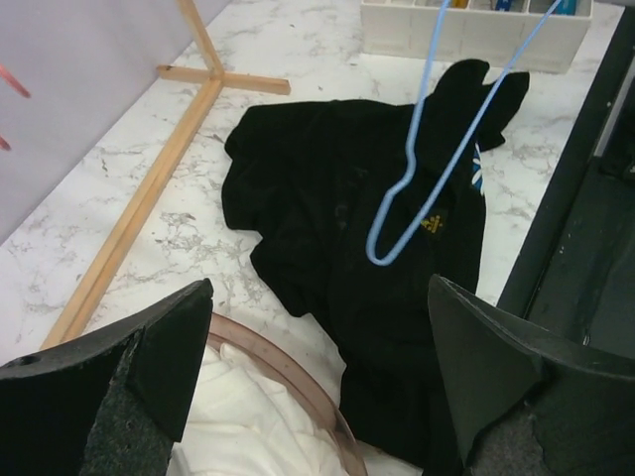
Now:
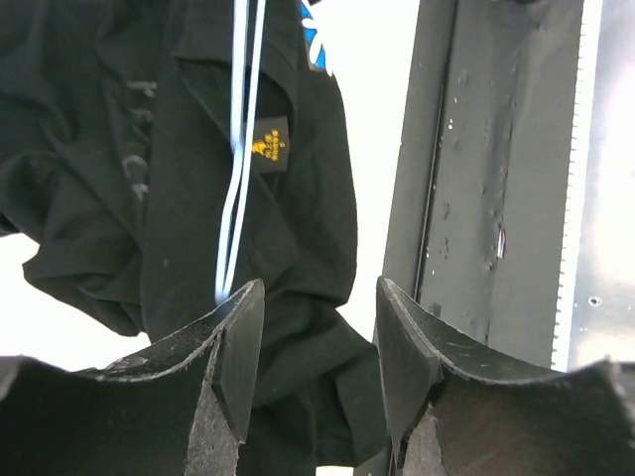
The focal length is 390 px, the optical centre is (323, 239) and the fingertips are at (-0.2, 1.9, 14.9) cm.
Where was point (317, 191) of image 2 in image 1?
[454, 260]
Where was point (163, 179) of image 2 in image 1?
[358, 223]
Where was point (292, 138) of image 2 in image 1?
[448, 223]
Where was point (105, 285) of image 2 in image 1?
[298, 275]
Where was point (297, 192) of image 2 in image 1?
[443, 255]
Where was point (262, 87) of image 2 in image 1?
[443, 190]
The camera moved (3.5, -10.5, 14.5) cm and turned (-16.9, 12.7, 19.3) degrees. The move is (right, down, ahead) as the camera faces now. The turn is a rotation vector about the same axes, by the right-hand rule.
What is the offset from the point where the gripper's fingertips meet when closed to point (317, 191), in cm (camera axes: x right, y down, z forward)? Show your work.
Match in image 1: (454, 260)
Lens distortion: small
Corrected for the turn = (454, 260) rotated by (16.9, -12.7, -19.3) degrees = (348, 116)
Parallax in y = 116 - 191 = -75 px
Pixels from centre = 116 - 239 = -123 px
Depth = (focal length * move down - pixels from centre * move ahead) / parallax = (390 * (-10.5) - (-123) * 14.5) / (-75) = (-4095 - (-1783.5)) / (-75) = -2311.5 / (-75) = 30.8 cm
Right of the camera = (x - centre x) * depth / focal length = (317 - 323) * 30.8 / 390 = -0.5 cm
Down from the camera = (y - centre y) * depth / focal length = (191 - 239) * 30.8 / 390 = -3.8 cm
From the fingertips = (right, down, depth) - fingertips = (-0.5, -3.8, 30.8) - (-0.2, 1.9, 14.9) = (-0.3, -5.7, 15.9) cm
Between the fingers? no
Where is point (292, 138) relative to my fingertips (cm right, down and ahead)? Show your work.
Match in image 1: (448, 223)
Lens distortion: small
Corrected for the turn = (448, 223) rotated by (16.9, -12.7, -19.3) degrees = (332, 80)
Parallax in y = 80 - 138 = -58 px
Pixels from centre = 80 - 239 = -159 px
Depth = (focal length * move down - pixels from centre * move ahead) / parallax = (390 * (-10.5) - (-159) * 14.5) / (-58) = (-4095 - (-2305.5)) / (-58) = -1789.5 / (-58) = 30.9 cm
Right of the camera = (x - centre x) * depth / focal length = (292 - 323) * 30.9 / 390 = -2.5 cm
Down from the camera = (y - centre y) * depth / focal length = (138 - 239) * 30.9 / 390 = -8.0 cm
From the fingertips = (right, down, depth) - fingertips = (-2.5, -8.0, 30.9) - (-0.2, 1.9, 14.9) = (-2.3, -9.9, 16.0) cm
Between the fingers? no
